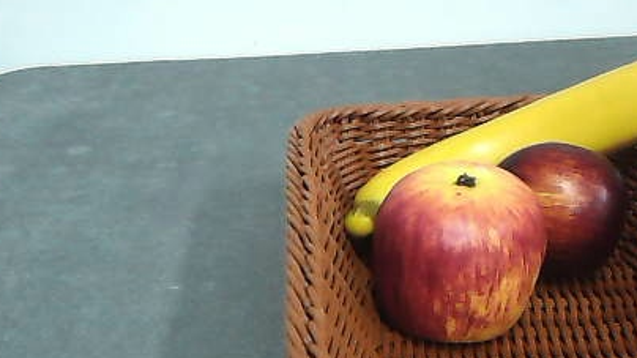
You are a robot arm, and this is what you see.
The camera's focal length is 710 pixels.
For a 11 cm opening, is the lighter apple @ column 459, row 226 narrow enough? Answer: Yes.
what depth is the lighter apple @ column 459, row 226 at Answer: 27.2 cm.
